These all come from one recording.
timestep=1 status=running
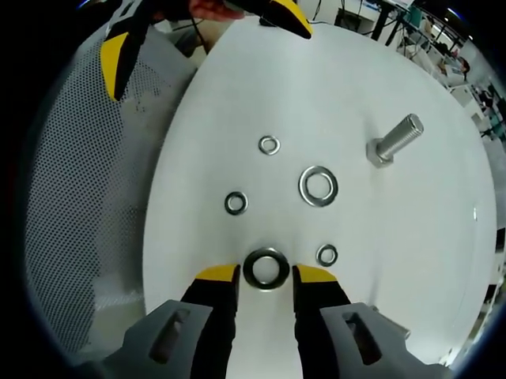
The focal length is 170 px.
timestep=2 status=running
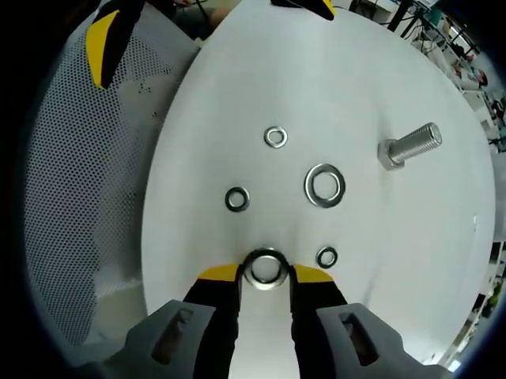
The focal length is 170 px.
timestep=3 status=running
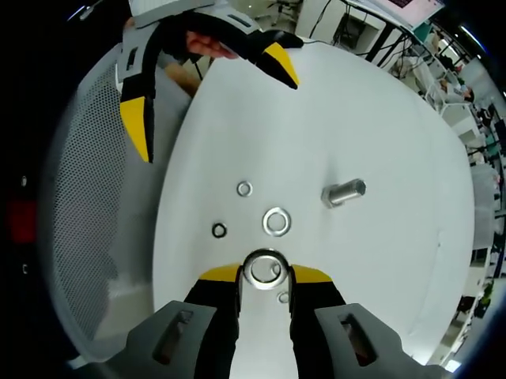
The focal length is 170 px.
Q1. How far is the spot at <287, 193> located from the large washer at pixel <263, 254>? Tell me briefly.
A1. Roughly 10.2 centimetres in a straight line.

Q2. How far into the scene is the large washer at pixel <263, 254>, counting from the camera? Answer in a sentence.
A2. I'd estimate 12.6 centimetres.

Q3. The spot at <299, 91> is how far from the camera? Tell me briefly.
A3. Maybe 24.1 centimetres.

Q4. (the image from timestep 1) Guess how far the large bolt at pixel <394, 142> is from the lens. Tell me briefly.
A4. 10.4 centimetres or so.

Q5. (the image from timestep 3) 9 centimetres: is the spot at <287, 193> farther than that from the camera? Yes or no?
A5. Yes.

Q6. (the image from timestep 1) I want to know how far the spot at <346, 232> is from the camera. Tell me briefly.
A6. About 12.6 centimetres.

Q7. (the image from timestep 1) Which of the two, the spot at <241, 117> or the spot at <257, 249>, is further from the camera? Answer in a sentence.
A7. The spot at <241, 117>, it's more distant.

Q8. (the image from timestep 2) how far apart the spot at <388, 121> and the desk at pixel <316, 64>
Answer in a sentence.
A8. That's roughly 10.3 centimetres.

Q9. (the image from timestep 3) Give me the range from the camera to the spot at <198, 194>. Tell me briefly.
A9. Somewhere near 20.3 centimetres.

